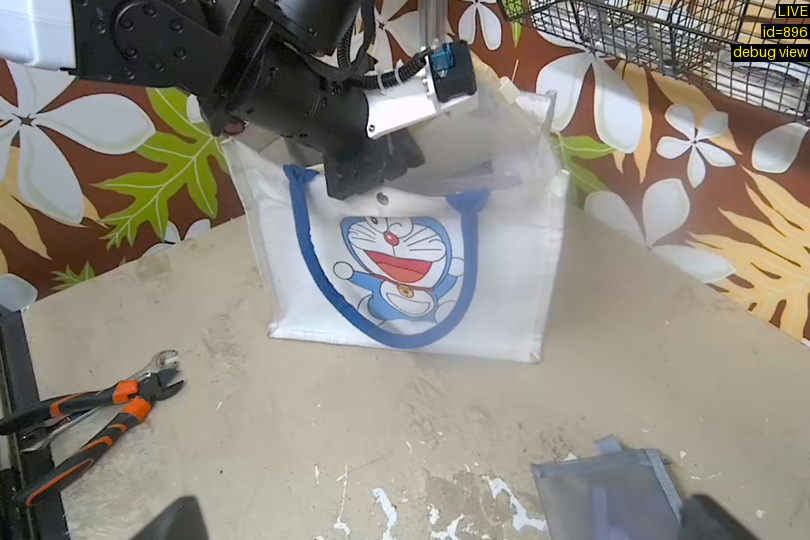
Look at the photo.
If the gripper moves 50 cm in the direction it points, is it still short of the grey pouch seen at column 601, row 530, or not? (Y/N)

N

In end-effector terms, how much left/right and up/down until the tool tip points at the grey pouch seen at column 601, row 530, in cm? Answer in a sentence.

In the wrist camera view, aligning the jaws with the grey pouch seen at column 601, row 530 takes a move of 13.7 cm right and 31.0 cm down.

